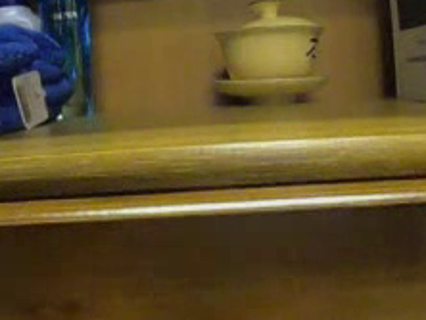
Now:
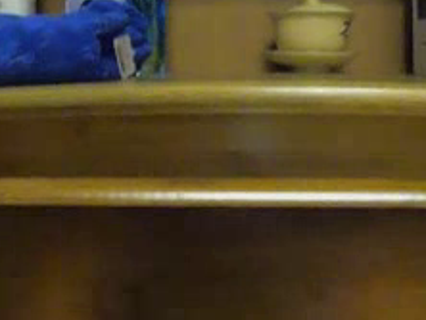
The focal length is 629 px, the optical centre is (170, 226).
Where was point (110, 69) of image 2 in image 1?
[4, 119]
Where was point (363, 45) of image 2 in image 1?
[335, 67]
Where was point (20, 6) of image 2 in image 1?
out of view
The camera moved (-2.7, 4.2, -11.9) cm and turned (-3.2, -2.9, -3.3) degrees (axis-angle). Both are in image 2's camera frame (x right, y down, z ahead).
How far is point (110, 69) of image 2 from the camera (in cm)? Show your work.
In image 1: (4, 119)
Lens distortion: too large to triangulate
Depth ≈ 48.1 cm
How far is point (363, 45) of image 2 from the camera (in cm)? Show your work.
In image 1: (335, 67)
Lens distortion: too large to triangulate
Depth ≈ 65.0 cm
